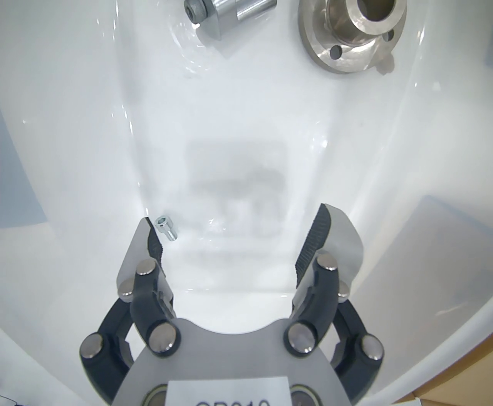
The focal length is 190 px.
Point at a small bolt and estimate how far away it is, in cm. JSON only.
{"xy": [166, 228], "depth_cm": 15.0}
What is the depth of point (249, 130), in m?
0.121
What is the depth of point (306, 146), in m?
0.127
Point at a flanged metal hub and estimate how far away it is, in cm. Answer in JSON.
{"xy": [353, 35], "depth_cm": 8.2}
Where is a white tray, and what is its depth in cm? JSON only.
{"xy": [404, 161], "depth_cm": 13.3}
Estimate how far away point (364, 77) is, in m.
0.106
